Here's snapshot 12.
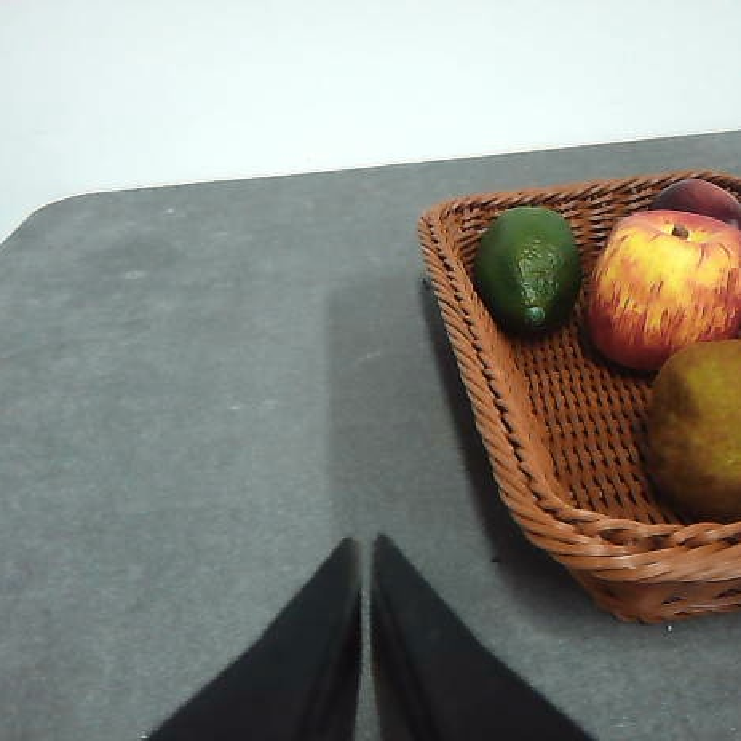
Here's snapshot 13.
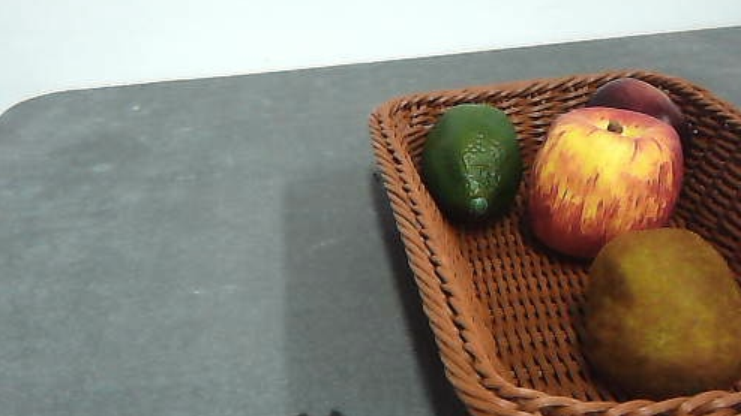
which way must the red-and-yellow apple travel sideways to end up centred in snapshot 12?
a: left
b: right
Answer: a: left
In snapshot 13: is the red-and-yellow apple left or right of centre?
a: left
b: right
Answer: b: right
